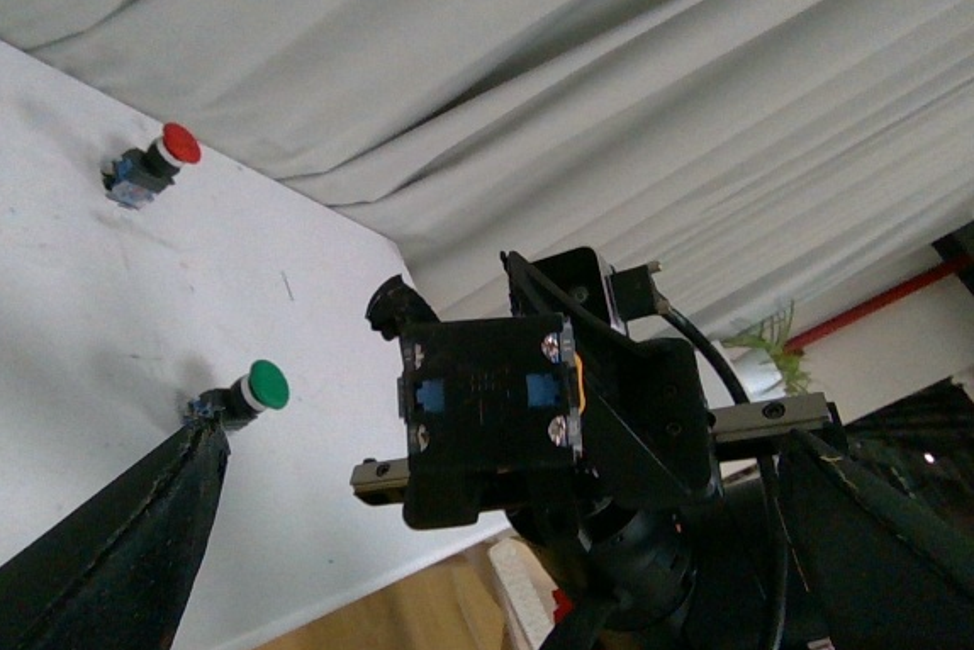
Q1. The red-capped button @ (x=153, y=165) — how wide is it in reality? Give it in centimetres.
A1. About 3.8 cm across.

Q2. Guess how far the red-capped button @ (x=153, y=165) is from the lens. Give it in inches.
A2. Roughly 21.1 in.

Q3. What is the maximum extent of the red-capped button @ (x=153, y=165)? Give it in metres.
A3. I make the red-capped button @ (x=153, y=165) about 0.081 m.

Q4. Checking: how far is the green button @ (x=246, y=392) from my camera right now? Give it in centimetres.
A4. 47.0 cm, roughly.

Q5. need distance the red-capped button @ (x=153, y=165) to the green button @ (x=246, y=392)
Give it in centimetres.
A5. approx 20.4 cm

